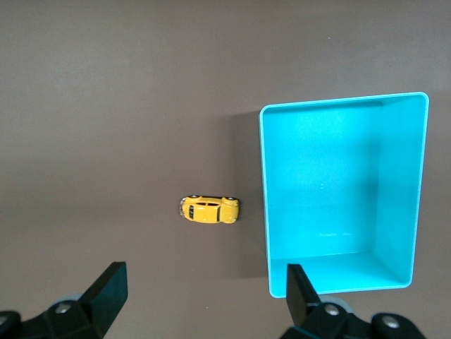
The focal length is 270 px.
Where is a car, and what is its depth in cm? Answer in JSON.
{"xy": [209, 210], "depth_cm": 49.5}
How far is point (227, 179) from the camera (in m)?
0.517
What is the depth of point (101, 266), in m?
0.557
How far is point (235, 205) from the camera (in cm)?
50.8
